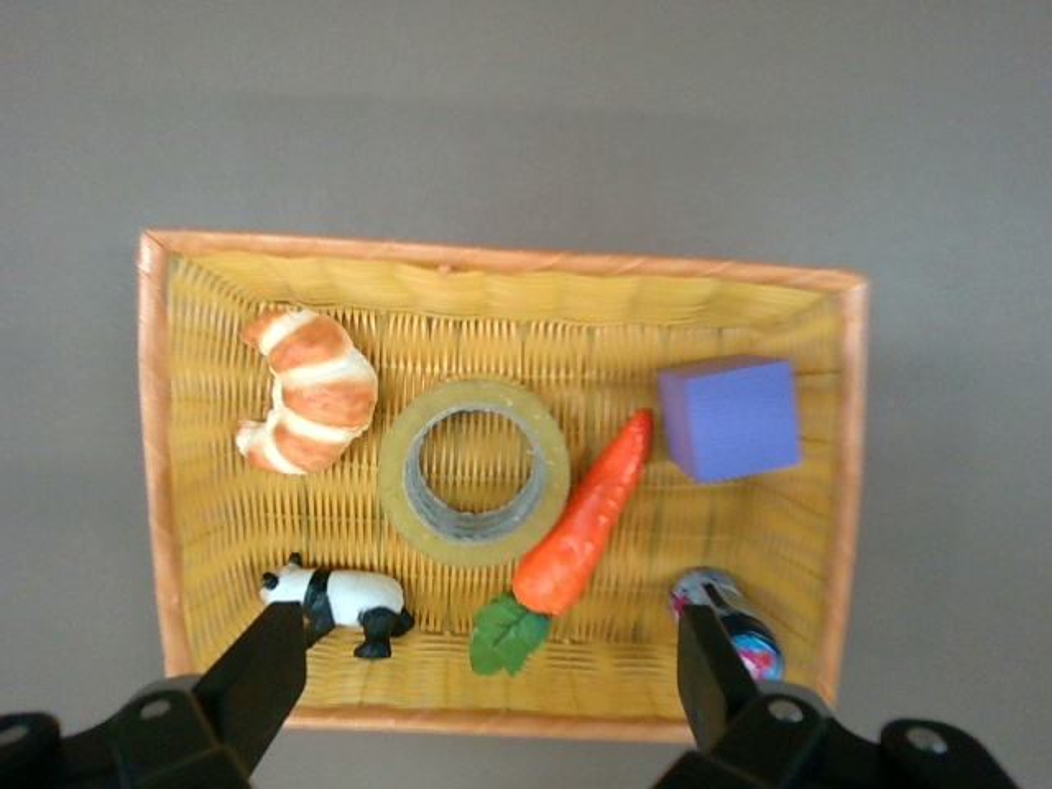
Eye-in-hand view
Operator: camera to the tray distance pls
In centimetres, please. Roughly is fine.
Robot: 34 centimeters
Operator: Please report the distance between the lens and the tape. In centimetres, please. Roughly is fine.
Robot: 37 centimeters
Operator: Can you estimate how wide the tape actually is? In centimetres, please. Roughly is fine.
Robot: 11 centimeters
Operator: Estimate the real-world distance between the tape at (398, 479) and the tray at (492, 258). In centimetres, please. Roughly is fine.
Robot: 14 centimeters
